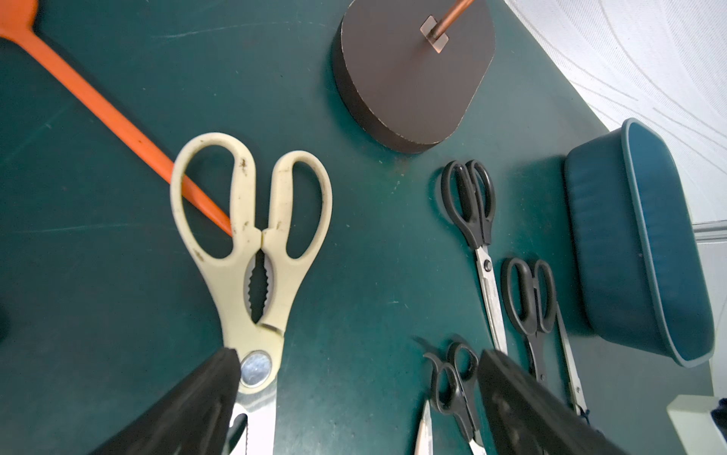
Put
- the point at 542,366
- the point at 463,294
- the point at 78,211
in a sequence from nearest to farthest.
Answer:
the point at 78,211, the point at 463,294, the point at 542,366

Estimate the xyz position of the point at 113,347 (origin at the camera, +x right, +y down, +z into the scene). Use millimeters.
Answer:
(-106, 51, 109)

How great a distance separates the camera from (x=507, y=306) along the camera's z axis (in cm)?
22.6

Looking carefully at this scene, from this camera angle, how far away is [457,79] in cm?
21.7

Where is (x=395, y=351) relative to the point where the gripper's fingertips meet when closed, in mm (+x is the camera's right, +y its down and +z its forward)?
(24, 31, 75)

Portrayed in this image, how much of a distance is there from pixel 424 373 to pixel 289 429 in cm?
9.3

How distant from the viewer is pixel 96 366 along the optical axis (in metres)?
0.11

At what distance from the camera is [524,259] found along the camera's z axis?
25.3cm

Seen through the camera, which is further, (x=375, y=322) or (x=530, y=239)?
(x=530, y=239)

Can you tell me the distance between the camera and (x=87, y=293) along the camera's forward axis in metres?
0.11

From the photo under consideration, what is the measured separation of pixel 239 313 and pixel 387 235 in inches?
4.08

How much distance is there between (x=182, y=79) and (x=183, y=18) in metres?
0.04

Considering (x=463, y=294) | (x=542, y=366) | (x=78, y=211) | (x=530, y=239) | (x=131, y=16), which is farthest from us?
(x=530, y=239)

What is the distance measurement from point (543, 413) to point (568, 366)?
0.845ft

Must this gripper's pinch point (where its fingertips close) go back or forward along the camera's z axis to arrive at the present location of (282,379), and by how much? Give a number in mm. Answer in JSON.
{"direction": "forward", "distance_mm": 41}

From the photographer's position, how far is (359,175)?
18.0 centimetres

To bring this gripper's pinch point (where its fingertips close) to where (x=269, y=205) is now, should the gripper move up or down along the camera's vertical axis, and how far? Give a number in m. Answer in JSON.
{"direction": "up", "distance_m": 0.058}

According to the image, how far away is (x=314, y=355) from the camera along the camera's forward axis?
0.15 m

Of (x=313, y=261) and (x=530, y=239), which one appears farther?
(x=530, y=239)

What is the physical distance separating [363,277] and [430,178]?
0.323 feet

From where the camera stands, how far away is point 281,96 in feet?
0.54

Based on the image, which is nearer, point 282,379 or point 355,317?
point 282,379

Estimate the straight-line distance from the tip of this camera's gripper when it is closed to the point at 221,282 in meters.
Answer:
0.07

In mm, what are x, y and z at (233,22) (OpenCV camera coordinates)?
(-78, -114, 157)

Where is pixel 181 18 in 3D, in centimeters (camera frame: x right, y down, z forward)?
(-10.1, -10.7, 14.4)

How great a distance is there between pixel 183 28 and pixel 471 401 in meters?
0.29

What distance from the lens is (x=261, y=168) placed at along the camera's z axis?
0.15 m
